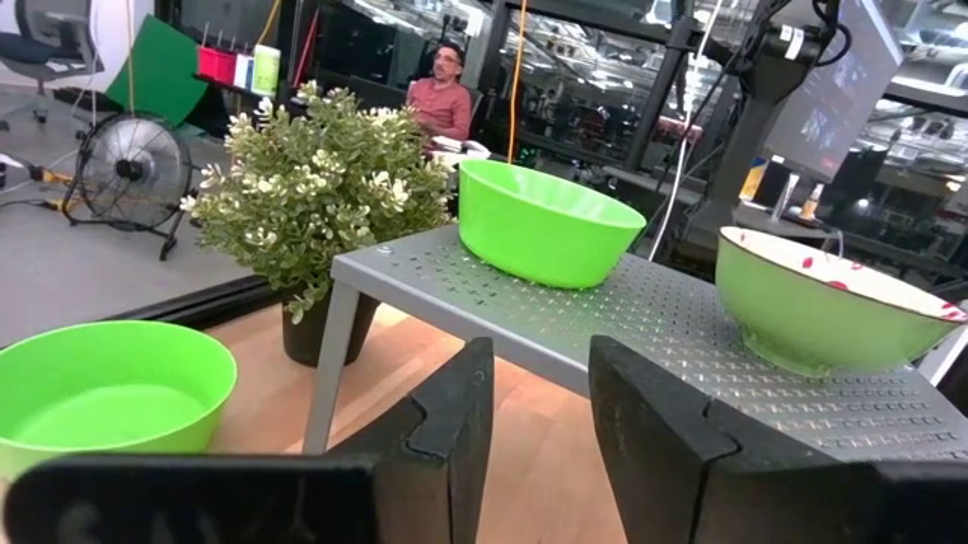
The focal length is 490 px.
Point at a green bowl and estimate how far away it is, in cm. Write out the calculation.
Pixel: (546, 227)
Edge pixels: (459, 200), (620, 254)
Size in the image = √((620 − 459)² + (254 − 200)²) = 170 px
Physical size ≈ 9.9 cm
Depth = focal length × physical size ÷ size in the image = 490 × 9.9 ÷ 170 = 28.5 cm
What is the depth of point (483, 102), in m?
2.615
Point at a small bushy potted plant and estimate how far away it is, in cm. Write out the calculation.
Pixel: (330, 188)
Edge pixels: (249, 266), (393, 110)
Size in the image = √((393 − 249)² + (266 − 110)²) = 212 px
Physical size ≈ 14.8 cm
Depth = focal length × physical size ÷ size in the image = 490 × 14.8 ÷ 212 = 34.2 cm
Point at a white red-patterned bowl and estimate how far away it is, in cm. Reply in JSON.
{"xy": [828, 315], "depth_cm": 22.4}
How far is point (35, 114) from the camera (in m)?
3.331
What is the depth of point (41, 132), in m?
3.192
